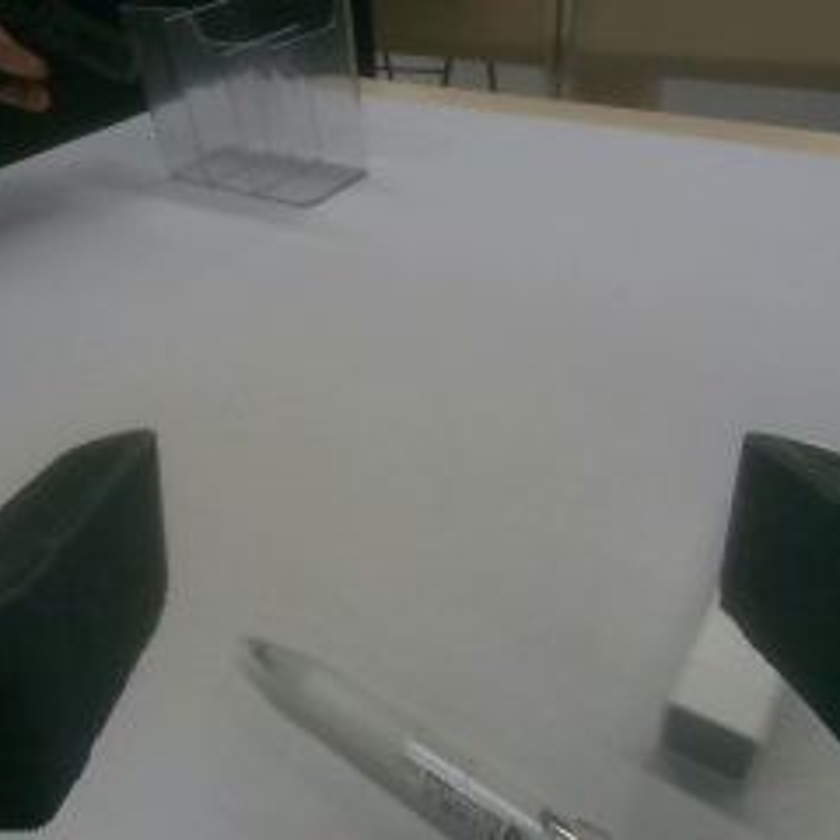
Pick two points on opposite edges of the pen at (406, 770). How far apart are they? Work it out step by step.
Real size ≈ 1.5 cm
Endpoints: (393, 792), (428, 735)
Size in pixels = sqrt((428 - 393)^2 + (792 - 735)^2) = 67 px
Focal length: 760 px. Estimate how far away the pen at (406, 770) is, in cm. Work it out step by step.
Distance from the camera = focal length * real size / size in pixels = 760 * 1.5 / 67 = 17.0 cm
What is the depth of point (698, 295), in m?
0.313
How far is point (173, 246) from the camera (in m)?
0.410
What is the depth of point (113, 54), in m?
0.451
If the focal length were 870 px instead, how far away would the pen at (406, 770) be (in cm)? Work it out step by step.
Distance from the camera = focal length * real size / size in pixels = 870 * 1.5 / 67 = 19.5 cm
